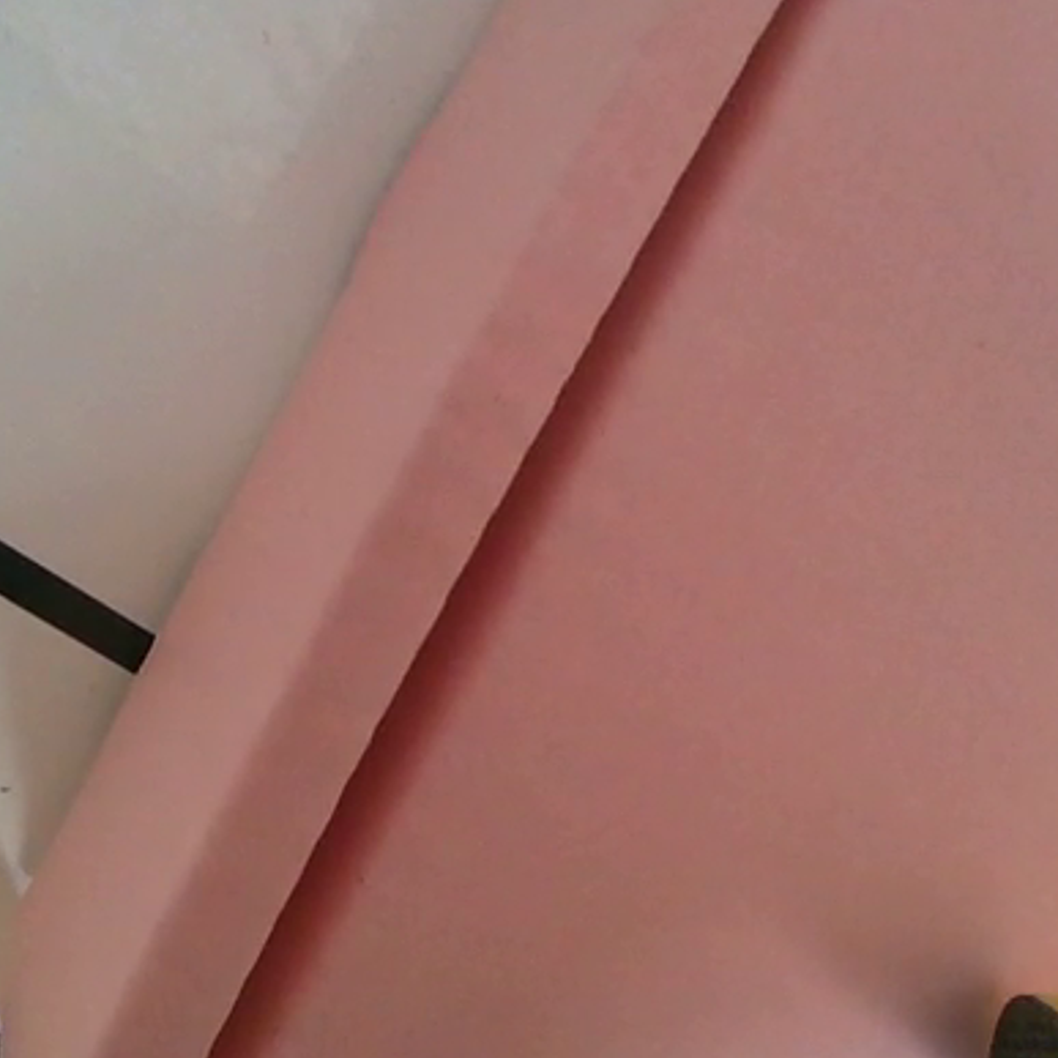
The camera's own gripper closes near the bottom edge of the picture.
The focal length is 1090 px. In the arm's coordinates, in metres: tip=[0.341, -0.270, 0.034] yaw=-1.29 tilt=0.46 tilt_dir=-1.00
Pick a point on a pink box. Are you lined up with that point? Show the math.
Pink box: at (791, 668)
Going straight down, the gripper lands at: (497, 1042)
Error right in the image ≈ 0.018 m
Error up in the image ≈ 0.035 m
Image right, in the arm's axes = (cos(yaw), sin(yaw)) = (cos(-1.29), sin(-1.29)) = (0.277, -0.961)
Image up, in the arm's axes = (-sin(yaw), cos(yaw)) = (0.961, 0.277)
Move = error right × image right + error up × image up = 0.018 × (0.277, -0.961) + 0.035 × (0.961, 0.277) = (0.039, -0.008) m
Goal = tip + move = (0.341, -0.270) + (0.039, -0.008) = (0.380, -0.278) m
Length of the move = √(0.039² + (-0.008)²) = 0.040 m
Lined up (within 0.02 m)? 0.040 ≥ 0.02, so no
